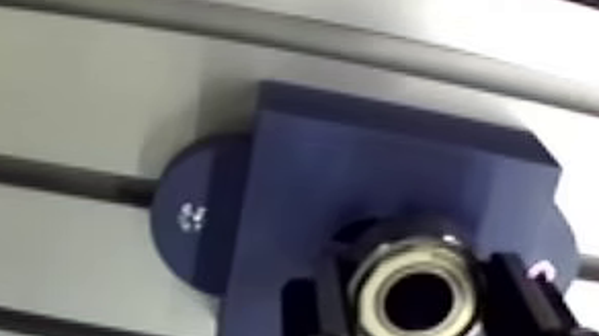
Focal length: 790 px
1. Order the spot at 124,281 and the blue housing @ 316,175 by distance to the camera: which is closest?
the blue housing @ 316,175
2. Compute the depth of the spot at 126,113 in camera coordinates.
20.1 centimetres
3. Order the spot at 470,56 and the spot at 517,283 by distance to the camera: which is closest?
the spot at 517,283
